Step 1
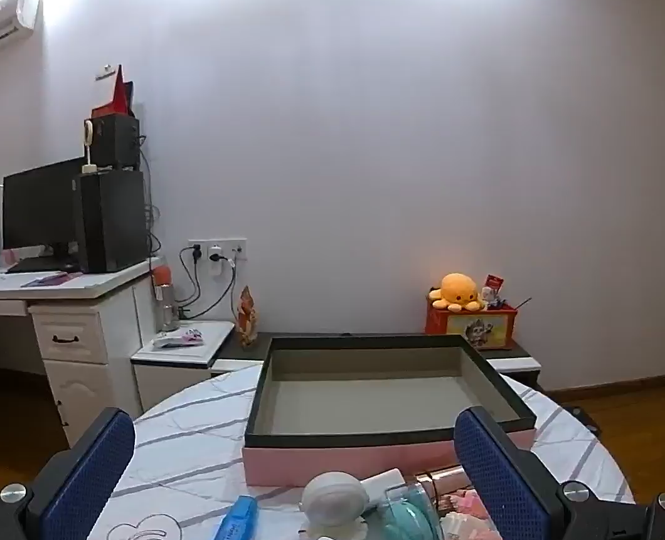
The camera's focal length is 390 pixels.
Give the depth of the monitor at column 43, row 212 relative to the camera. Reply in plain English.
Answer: The camera is 130.5 centimetres from the monitor at column 43, row 212.
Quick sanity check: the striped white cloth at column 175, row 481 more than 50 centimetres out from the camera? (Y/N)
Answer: N
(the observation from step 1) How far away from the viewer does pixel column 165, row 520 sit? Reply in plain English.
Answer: About 24.9 centimetres from the camera.
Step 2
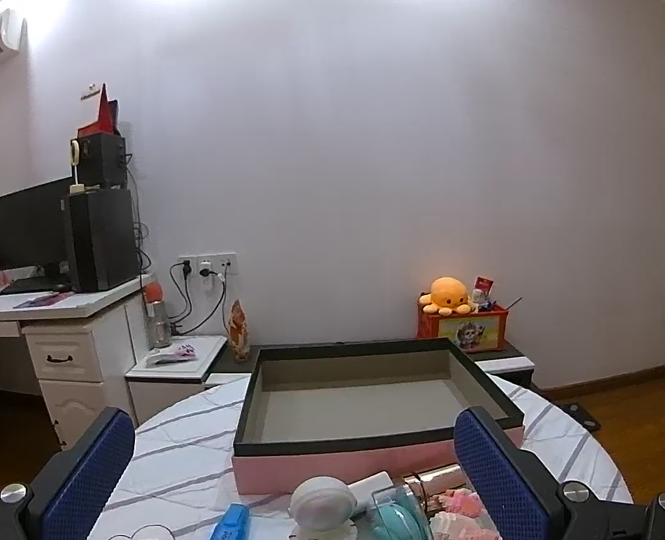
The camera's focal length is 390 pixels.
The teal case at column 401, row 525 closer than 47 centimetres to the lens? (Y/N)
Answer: Y
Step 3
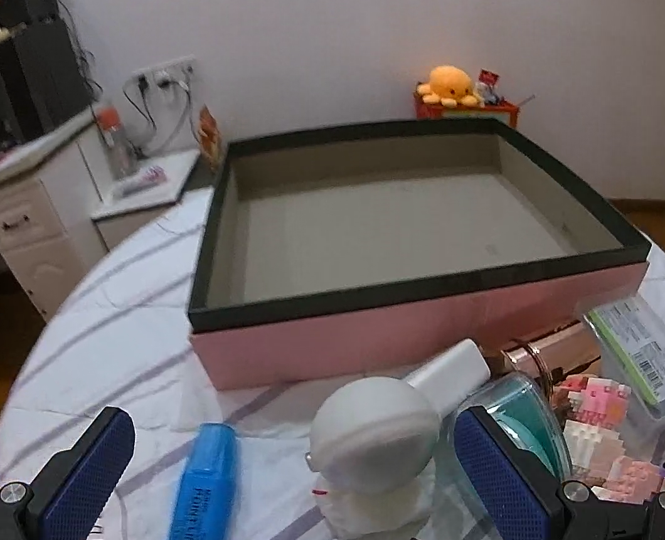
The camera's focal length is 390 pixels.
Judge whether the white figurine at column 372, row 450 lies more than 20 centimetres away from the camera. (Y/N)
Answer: N
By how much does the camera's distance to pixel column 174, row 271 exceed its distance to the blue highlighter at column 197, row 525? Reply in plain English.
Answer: Close to 16.2 centimetres.
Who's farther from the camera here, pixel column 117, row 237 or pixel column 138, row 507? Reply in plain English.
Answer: That would be pixel column 117, row 237.
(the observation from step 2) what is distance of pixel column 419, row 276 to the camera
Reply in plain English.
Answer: Pixel column 419, row 276 sits about 155.2 centimetres away.
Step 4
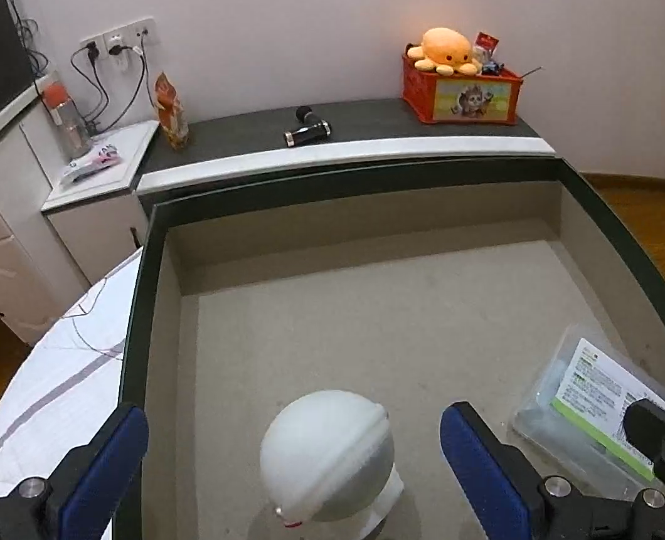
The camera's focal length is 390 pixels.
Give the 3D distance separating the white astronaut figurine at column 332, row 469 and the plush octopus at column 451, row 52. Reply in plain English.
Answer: About 108.3 centimetres.
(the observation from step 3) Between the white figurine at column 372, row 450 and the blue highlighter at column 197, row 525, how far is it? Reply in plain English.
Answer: Looks like 8.8 centimetres.
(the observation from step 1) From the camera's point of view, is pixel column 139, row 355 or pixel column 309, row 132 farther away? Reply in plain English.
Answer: That would be pixel column 309, row 132.
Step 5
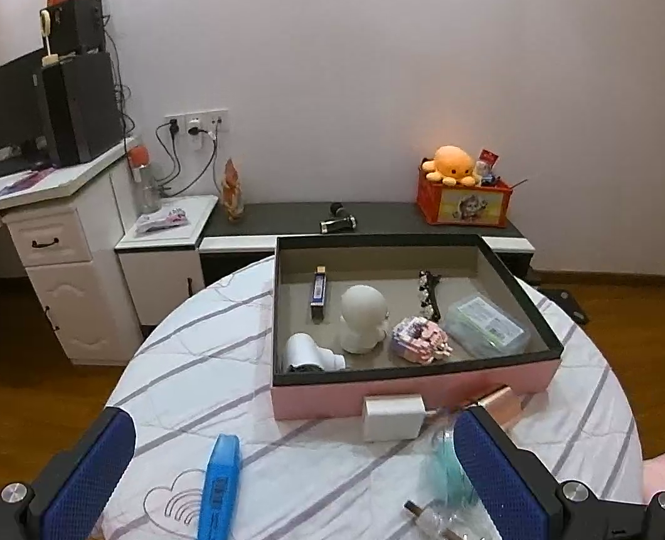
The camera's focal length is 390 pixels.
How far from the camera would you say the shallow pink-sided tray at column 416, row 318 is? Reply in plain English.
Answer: Maybe 40.4 centimetres.
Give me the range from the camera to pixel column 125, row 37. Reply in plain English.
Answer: 110.0 centimetres, roughly.
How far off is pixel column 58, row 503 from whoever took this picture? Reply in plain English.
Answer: I'd estimate 5.3 centimetres.
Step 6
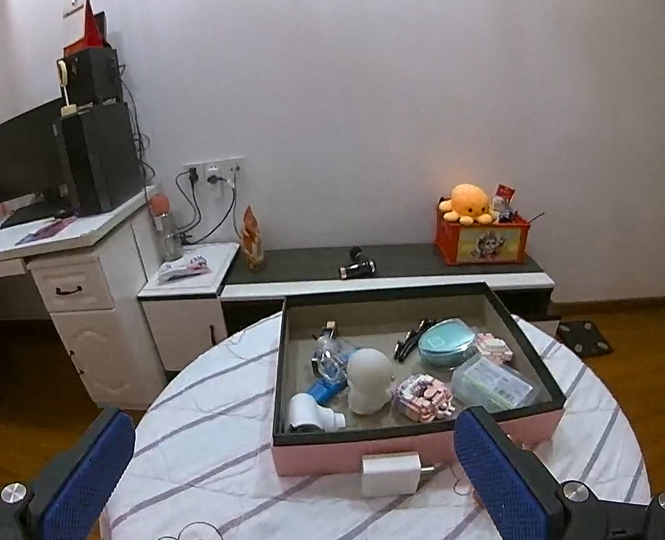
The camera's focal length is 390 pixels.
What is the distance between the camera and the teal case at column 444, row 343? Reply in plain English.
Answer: The depth is 42.9 centimetres.
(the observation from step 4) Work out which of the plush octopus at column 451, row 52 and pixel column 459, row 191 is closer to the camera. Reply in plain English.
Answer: I'd say pixel column 459, row 191.
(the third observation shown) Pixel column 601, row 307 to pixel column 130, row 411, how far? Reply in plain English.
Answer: Approximately 27.3 centimetres.
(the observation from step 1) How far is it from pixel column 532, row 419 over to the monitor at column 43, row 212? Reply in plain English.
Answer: Just about 177.5 centimetres.
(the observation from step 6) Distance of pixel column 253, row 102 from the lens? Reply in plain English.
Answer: Pixel column 253, row 102 sits about 130.2 centimetres away.
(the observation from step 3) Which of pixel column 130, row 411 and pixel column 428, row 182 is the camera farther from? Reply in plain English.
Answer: Looks like pixel column 428, row 182.
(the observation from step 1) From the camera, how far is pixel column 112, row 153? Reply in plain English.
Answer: About 117.5 centimetres.
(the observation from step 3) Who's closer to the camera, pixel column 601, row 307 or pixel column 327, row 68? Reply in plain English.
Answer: Going with pixel column 601, row 307.
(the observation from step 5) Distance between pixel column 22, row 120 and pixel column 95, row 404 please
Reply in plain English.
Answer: Straight line: 112.5 centimetres.
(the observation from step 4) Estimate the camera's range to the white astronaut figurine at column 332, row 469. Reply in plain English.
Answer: I'd estimate 10.0 centimetres.
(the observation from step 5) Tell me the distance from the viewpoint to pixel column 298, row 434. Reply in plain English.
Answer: Estimated at 31.0 centimetres.
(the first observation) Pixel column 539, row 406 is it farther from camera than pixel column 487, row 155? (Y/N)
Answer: N
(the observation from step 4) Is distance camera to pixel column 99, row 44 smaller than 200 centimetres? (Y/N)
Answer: Y
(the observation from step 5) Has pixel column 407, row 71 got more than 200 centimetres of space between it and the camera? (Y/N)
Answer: N
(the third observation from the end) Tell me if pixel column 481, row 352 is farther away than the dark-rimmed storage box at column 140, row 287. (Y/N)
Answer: Y
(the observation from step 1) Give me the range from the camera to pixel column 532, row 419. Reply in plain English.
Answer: 31.5 centimetres.
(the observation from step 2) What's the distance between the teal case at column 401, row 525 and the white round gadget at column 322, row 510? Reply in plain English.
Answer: 5.9 centimetres or so.
